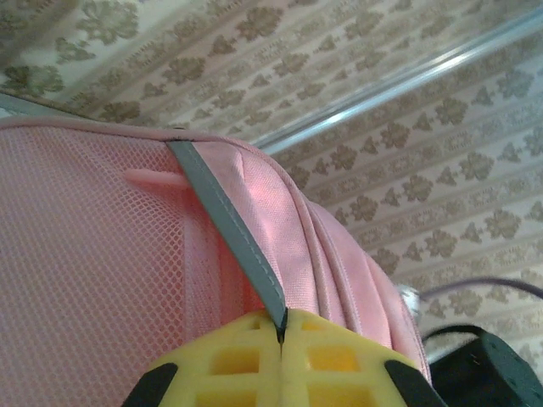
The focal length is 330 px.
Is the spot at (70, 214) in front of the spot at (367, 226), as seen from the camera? yes
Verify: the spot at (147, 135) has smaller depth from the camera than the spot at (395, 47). yes
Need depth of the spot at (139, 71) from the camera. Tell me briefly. The spot at (139, 71) appears at a camera distance of 472mm.
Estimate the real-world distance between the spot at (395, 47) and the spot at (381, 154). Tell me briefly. Straight-line distance, the spot at (395, 47) to the spot at (381, 154): 256mm.
